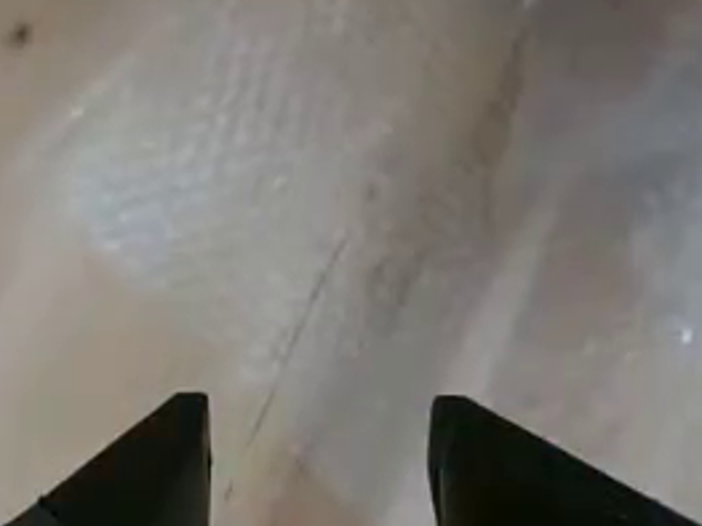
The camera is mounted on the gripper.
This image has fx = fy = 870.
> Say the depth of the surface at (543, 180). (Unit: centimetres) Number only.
36.3
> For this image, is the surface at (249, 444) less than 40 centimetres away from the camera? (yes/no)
yes
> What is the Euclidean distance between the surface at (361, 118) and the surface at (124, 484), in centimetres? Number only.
27.6
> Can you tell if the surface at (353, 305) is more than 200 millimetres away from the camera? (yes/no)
yes
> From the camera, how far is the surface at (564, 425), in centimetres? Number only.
35.8
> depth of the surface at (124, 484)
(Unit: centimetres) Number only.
7.6
